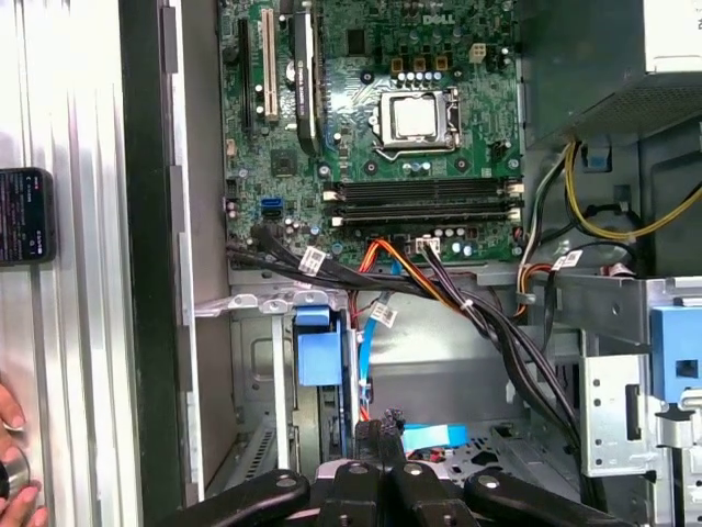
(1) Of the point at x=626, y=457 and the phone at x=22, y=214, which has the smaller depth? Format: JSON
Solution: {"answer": "point at x=626, y=457"}
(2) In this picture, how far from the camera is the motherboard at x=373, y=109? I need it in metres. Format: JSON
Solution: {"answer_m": 0.356}
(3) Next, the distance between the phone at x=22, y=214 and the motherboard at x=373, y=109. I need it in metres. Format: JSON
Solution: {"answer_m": 0.303}
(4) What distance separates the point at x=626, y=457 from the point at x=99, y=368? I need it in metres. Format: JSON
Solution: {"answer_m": 0.389}
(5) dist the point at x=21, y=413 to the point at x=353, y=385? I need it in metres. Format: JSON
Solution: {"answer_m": 0.319}
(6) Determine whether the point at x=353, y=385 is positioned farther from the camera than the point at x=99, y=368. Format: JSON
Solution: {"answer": false}
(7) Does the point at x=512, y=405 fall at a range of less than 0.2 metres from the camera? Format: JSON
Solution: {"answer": false}
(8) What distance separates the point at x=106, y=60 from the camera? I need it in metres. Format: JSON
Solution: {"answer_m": 0.369}
